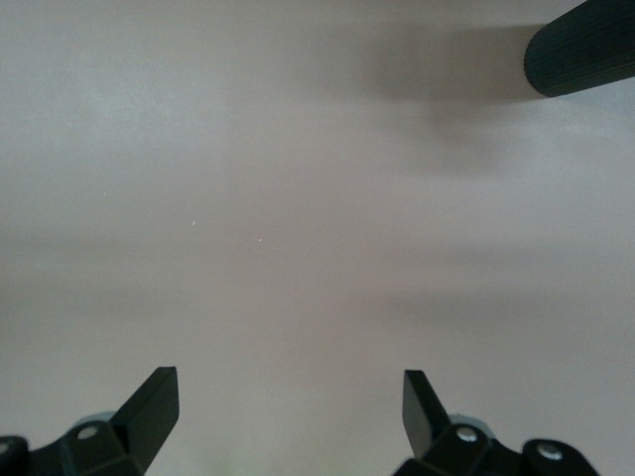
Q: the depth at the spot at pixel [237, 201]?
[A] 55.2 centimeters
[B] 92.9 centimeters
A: [A] 55.2 centimeters
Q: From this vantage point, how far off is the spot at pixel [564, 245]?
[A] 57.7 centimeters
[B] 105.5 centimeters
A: [A] 57.7 centimeters
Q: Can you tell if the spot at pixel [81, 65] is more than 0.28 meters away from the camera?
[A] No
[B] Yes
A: [B] Yes
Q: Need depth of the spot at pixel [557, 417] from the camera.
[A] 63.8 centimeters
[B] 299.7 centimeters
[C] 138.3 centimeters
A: [A] 63.8 centimeters
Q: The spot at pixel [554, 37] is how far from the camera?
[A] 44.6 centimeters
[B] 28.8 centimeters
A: [A] 44.6 centimeters
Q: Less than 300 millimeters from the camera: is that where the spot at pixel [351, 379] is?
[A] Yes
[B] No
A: [B] No
